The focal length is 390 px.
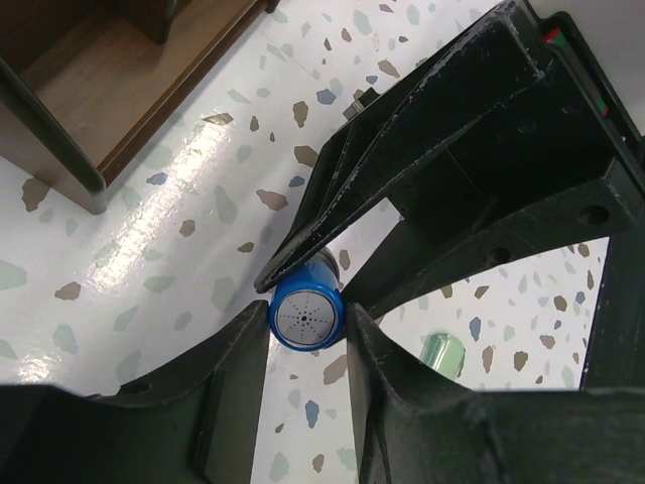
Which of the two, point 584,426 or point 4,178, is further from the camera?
point 4,178

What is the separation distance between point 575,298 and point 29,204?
1.422ft

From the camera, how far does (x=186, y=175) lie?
228mm

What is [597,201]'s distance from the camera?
11.6cm

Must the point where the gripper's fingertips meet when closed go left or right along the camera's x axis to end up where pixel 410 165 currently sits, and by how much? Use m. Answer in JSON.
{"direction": "right", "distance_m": 0.035}

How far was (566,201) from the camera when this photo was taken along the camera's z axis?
0.392 feet

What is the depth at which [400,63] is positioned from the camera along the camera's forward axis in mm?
320

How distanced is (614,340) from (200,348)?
0.437 metres

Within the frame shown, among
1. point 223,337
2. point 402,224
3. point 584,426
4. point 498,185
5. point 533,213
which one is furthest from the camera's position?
point 402,224

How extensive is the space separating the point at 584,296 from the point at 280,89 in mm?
344

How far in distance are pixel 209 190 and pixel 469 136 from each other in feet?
0.499

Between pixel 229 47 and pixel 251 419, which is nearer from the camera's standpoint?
pixel 251 419

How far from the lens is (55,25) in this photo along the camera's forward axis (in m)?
0.156

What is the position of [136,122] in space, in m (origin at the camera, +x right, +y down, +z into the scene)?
(-0.087, -0.055, 0.176)

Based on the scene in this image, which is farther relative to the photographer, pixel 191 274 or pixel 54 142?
pixel 191 274

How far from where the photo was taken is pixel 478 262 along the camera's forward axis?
0.142 metres

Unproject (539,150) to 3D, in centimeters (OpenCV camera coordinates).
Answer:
(6.9, -3.1, 12.8)

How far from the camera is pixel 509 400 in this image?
0.108 ft

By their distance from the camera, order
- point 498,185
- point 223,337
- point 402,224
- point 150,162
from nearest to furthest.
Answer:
point 223,337, point 498,185, point 402,224, point 150,162

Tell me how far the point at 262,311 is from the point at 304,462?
0.147 meters

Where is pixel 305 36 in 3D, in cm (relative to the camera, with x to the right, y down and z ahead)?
(-1.7, -15.0, 28.1)

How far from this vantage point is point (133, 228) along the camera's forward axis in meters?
0.210

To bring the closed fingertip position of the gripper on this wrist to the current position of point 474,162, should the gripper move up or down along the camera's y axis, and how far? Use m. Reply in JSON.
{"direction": "up", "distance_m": 0.055}

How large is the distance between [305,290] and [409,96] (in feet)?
0.238

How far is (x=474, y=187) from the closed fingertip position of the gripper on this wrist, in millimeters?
80

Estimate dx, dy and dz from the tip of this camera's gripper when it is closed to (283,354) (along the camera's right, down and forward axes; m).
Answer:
(-0.019, 0.042, 0.089)

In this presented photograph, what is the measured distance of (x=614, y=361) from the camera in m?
0.382
